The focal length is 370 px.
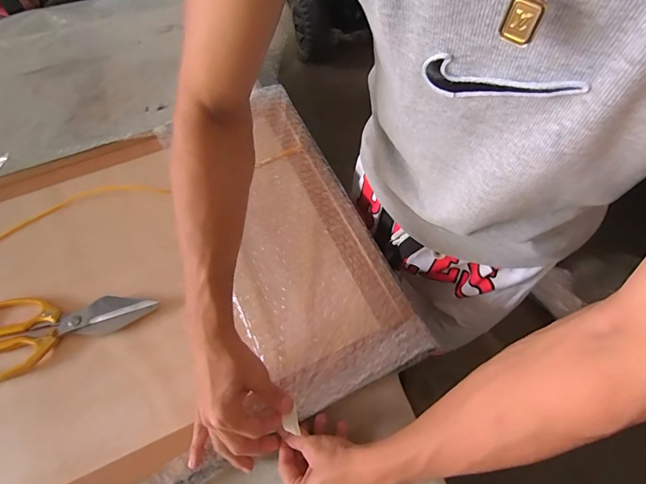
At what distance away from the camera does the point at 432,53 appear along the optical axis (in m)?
0.19

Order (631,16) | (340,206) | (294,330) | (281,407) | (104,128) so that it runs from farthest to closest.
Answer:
(104,128)
(340,206)
(294,330)
(281,407)
(631,16)

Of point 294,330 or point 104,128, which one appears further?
point 104,128

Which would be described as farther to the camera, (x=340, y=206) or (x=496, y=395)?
(x=340, y=206)

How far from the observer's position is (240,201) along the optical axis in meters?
0.37

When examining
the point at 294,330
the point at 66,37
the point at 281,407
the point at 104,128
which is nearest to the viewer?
the point at 281,407

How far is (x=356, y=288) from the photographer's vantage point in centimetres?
47.4

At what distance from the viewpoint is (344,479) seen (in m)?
0.32

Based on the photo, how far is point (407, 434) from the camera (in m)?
0.30

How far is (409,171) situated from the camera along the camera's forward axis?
0.40 meters

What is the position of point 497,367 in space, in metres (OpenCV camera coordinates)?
(0.127, 0.090, 0.261)

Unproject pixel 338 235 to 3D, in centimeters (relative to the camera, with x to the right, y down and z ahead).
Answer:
(2.3, -0.9, 51.4)

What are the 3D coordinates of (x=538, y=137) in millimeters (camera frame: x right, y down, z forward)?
(121, -59, 202)

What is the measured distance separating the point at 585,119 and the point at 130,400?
0.49 metres

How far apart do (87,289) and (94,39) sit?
0.59 metres

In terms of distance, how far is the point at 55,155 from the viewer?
599mm

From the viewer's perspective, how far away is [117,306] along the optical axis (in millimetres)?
462

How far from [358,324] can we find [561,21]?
36.3cm

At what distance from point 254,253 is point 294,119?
258mm

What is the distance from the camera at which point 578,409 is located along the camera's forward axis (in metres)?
0.21

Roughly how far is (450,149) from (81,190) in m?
0.55

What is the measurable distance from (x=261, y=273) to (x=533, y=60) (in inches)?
15.35
